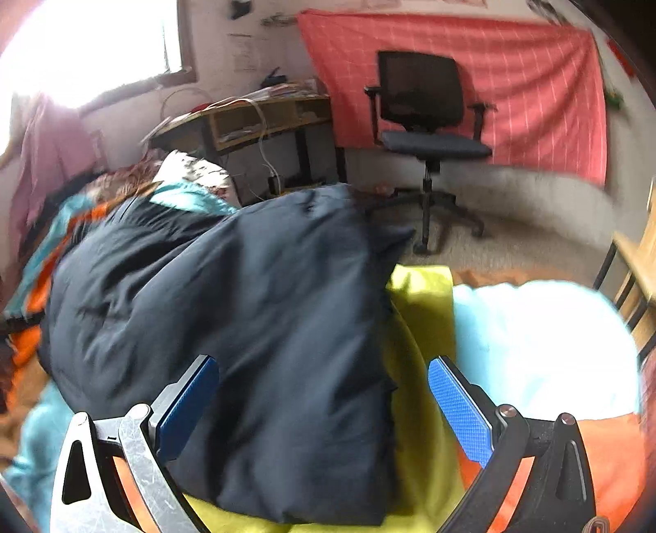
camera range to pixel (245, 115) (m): 0.735
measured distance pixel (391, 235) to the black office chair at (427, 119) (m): 1.225
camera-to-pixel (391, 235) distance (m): 0.208
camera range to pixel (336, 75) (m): 1.109
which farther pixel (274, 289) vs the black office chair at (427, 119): black office chair at (427, 119)
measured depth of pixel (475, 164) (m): 1.132
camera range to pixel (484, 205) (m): 1.252
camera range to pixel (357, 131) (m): 1.318
